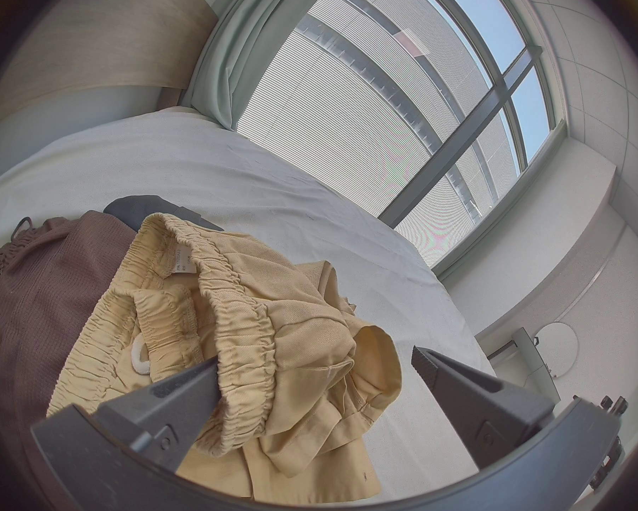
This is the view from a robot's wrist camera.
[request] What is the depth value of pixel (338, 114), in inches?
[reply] About 36.3 inches.
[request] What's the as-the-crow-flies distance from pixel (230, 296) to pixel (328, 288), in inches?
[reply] About 7.0 inches.
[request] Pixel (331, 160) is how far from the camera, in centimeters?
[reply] About 112.2 centimeters.
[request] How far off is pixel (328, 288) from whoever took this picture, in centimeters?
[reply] About 25.6 centimeters.
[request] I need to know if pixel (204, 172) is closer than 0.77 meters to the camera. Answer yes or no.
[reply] Yes.
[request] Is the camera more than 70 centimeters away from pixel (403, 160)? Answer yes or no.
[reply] Yes.
